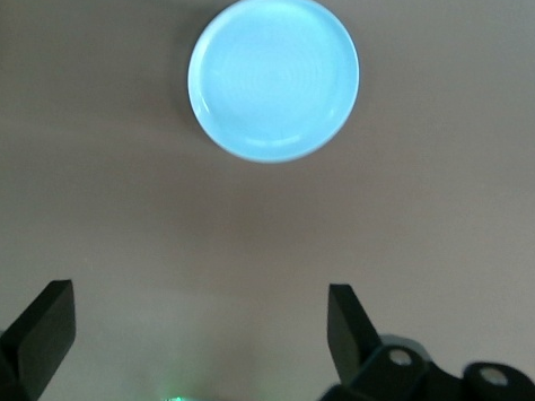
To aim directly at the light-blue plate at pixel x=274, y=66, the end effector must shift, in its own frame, up.
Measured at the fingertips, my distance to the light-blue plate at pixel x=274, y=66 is 13.8 in.
